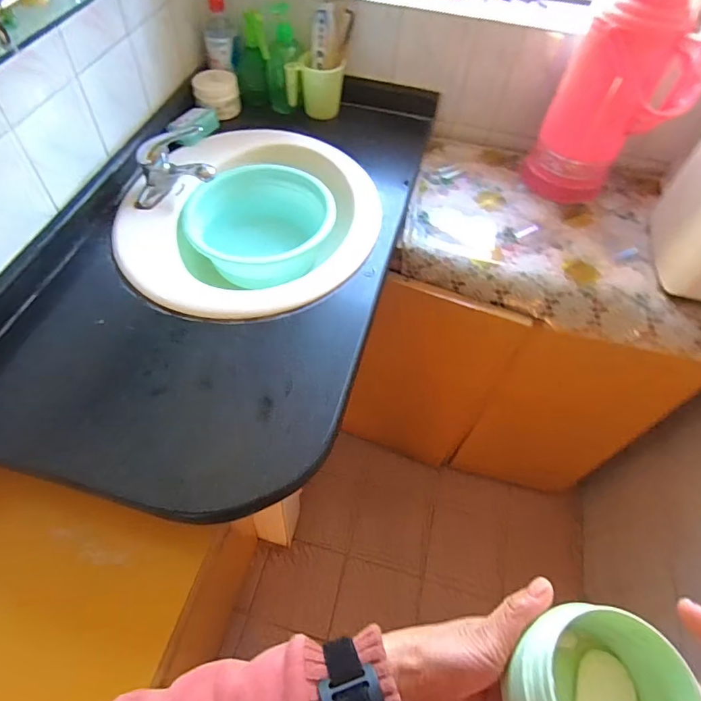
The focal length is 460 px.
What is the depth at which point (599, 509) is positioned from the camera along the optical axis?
1122 mm

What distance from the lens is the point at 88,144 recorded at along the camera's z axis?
0.71 metres

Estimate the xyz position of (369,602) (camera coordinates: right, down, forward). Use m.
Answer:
(0.044, 0.621, 1.122)

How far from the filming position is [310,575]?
3.701ft

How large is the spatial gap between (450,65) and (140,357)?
31.67 inches

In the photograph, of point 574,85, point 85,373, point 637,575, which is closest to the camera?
point 85,373

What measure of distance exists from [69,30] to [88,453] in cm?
58.5

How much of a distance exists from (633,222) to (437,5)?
0.54 m

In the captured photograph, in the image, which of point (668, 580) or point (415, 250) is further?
point (668, 580)

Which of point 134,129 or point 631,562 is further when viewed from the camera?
point 631,562

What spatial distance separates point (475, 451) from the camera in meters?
1.29

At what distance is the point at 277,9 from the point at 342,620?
1.30 metres

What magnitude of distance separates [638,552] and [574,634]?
869mm

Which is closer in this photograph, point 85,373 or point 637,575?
point 85,373

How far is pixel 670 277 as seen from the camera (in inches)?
30.63

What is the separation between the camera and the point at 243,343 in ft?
2.12

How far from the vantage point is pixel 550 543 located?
1.18m

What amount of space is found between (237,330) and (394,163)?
20.52 inches

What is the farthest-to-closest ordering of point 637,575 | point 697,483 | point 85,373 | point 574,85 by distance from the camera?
point 637,575 → point 697,483 → point 574,85 → point 85,373

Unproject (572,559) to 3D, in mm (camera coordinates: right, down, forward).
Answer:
(549, 521, 1163)

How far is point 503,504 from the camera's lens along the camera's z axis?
123.6cm

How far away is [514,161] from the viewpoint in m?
0.99

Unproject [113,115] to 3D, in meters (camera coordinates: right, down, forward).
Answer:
(-0.398, -0.392, 0.752)
